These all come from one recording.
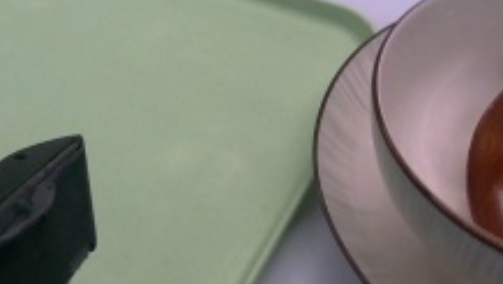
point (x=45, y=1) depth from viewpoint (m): 0.311
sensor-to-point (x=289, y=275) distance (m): 0.195
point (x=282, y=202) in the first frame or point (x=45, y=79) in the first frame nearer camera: point (x=282, y=202) in the first frame
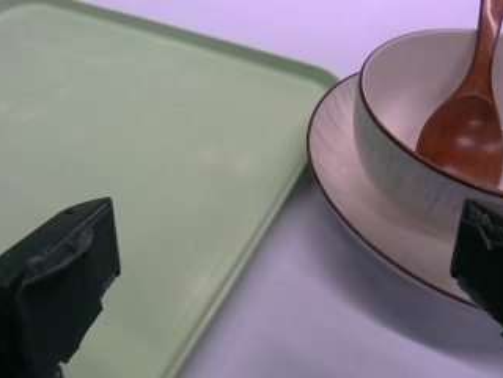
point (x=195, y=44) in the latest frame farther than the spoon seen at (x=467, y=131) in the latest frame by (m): 0.140
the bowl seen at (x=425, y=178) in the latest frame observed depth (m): 0.124
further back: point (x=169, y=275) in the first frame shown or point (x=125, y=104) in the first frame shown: point (x=125, y=104) in the first frame shown
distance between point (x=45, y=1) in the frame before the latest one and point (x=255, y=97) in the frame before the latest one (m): 0.156
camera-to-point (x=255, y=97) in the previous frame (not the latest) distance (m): 0.246
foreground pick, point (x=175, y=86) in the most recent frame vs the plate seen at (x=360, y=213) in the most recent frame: plate seen at (x=360, y=213) in the most recent frame
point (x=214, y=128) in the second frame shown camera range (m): 0.240
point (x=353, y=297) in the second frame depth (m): 0.165
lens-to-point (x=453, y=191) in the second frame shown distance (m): 0.119
